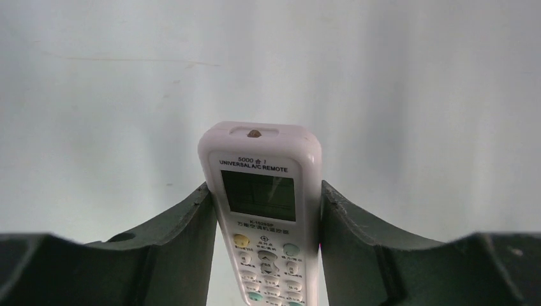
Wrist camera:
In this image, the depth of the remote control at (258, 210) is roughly 5 inches.
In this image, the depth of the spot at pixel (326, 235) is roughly 5 inches.
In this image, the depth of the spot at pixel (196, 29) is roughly 10 inches.
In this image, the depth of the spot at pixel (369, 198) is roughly 14 inches.
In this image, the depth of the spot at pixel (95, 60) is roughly 9 inches.
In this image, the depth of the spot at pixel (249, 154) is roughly 4 inches.
